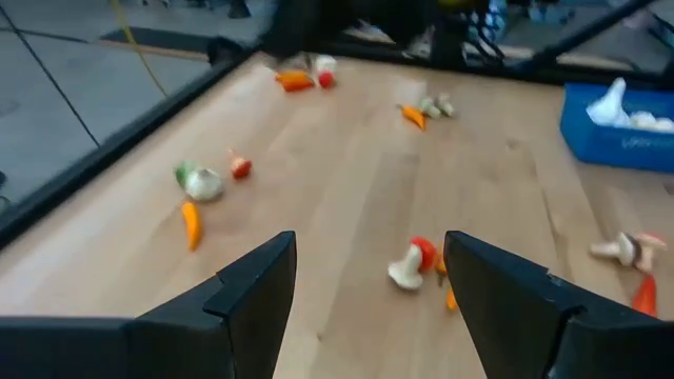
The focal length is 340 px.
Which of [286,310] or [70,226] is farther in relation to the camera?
[70,226]

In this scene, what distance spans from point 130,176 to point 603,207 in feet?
1.729

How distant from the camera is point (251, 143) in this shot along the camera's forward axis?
1.452ft

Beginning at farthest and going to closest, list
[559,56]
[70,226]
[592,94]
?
[559,56]
[592,94]
[70,226]

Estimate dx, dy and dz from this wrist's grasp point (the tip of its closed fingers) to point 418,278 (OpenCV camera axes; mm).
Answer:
(55, 51, 173)

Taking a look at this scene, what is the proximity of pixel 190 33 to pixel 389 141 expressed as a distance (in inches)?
136.49

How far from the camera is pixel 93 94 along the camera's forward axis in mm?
2293

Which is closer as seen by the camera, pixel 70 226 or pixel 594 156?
pixel 70 226

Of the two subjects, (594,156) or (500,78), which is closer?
(594,156)

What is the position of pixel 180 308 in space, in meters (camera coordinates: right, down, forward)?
(-0.028, 0.021, 0.060)

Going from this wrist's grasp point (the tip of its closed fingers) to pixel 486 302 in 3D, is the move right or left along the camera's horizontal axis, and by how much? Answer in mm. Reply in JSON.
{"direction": "right", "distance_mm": 25}

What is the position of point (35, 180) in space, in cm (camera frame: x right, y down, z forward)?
(-147.4, -6.1, 163.6)

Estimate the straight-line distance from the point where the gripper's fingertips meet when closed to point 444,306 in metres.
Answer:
0.196

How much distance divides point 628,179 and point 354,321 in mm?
378

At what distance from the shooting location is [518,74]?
601 millimetres

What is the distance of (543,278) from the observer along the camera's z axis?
7.2 centimetres

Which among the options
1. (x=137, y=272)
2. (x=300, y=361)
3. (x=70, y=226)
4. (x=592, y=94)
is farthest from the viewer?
(x=592, y=94)

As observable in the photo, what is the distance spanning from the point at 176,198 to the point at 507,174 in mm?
377

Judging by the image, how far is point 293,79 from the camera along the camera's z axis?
1.849 feet

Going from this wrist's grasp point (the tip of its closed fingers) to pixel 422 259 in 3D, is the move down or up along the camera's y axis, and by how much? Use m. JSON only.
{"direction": "down", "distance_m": 0.037}

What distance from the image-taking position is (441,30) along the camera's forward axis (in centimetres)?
61.0

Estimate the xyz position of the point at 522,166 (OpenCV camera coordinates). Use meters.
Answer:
(0.225, -0.032, 0.417)

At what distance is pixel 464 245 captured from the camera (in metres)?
0.093

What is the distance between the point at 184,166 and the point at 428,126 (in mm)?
321

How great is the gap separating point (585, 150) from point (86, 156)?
0.591 metres

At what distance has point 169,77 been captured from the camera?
8.255ft

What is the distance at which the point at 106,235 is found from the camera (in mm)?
323
